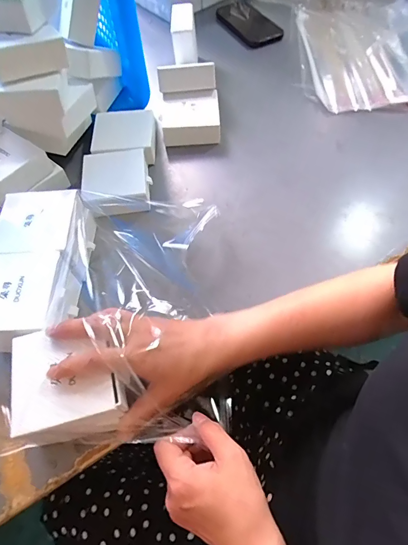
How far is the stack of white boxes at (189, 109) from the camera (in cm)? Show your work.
Endpoints: (189, 63), (189, 146)
Physical size ≈ 13.4 cm
Size in the image = 146 - 63 = 83 px
Focal length ≈ 350 px
Depth = focal length × physical size / size in the image = 350 × 13.4 / 83 = 56.5 cm
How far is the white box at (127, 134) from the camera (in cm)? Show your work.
Endpoints: (92, 137), (155, 137)
Physical size ≈ 10.3 cm
Size in the image = 155 - 92 = 63 px
Depth = focal length × physical size / size in the image = 350 × 10.3 / 63 = 57.2 cm
